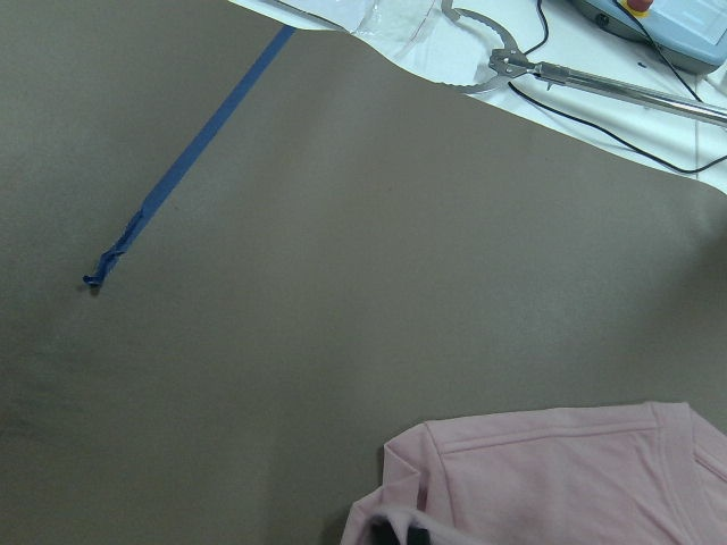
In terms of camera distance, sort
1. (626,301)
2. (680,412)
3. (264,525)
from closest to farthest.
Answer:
1. (264,525)
2. (680,412)
3. (626,301)

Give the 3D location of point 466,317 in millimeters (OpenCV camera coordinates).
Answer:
(58, 24, 301)

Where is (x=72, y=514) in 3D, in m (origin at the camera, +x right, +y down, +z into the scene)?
(-0.121, 0.099, 0.218)

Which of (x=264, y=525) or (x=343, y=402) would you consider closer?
(x=264, y=525)

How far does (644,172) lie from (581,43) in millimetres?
335

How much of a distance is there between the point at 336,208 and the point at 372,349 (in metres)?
0.093

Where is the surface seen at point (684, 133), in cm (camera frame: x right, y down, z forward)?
(36.3, -16.2, 59.8)

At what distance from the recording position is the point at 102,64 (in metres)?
0.349

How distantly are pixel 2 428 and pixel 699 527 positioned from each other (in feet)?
1.091

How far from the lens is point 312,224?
31.4 centimetres

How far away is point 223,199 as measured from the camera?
31.2cm

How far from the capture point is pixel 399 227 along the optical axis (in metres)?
0.325

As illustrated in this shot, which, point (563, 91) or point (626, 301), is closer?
point (626, 301)

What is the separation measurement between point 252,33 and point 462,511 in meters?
0.349

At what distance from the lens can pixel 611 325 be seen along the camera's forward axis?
316 millimetres

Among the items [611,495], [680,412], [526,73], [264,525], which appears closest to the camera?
[264,525]

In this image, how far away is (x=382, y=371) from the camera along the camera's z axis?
275 millimetres

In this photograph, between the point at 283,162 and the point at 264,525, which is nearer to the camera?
the point at 264,525

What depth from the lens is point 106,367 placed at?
251 mm

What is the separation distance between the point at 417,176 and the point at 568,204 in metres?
0.106

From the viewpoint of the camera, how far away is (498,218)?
0.343m

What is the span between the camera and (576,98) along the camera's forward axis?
0.593 m

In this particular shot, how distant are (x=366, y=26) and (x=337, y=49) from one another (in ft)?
0.715
